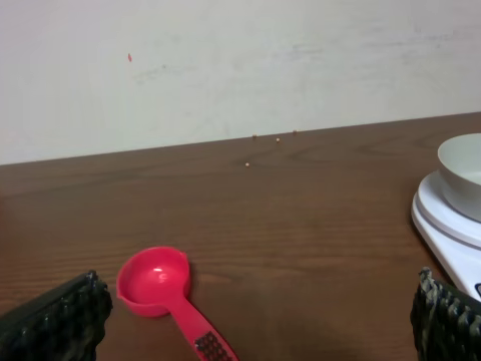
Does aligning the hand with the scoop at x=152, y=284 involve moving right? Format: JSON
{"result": false}
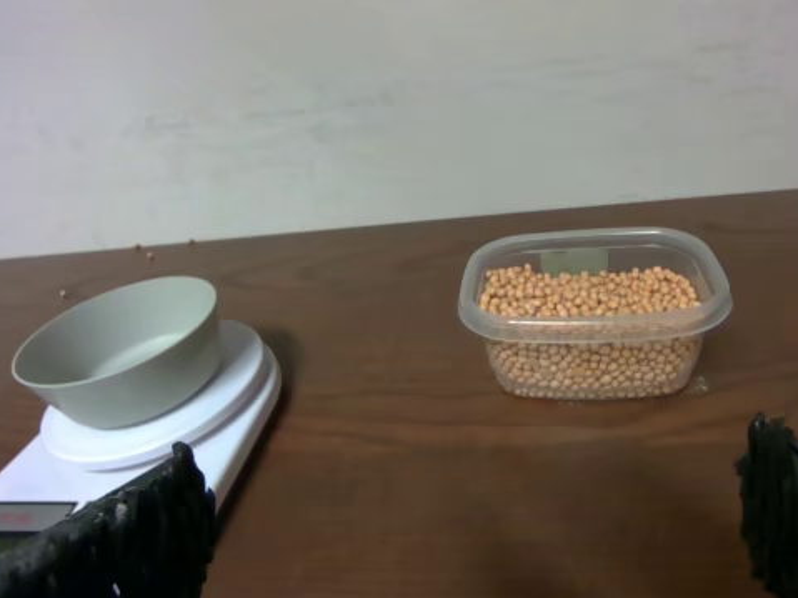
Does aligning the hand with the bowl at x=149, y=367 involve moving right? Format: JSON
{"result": false}
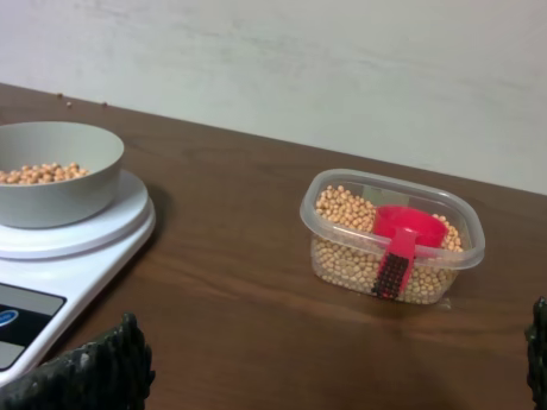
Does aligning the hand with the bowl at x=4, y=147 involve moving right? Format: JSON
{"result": false}
